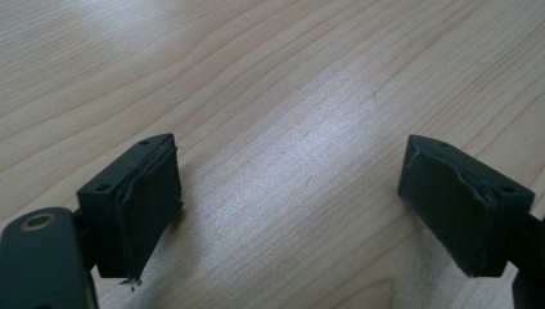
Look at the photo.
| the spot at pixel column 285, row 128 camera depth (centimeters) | 11.4 |
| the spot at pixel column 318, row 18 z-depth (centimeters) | 14.0 |
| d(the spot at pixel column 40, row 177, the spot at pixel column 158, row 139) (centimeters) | 5.9 |
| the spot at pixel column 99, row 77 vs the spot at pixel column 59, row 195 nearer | spot at pixel column 59, row 195 |
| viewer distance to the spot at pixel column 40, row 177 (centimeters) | 10.4 |
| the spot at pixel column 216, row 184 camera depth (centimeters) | 10.4 |
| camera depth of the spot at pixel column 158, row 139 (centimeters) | 8.2 |
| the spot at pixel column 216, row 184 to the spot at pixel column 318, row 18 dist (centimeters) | 9.8 |
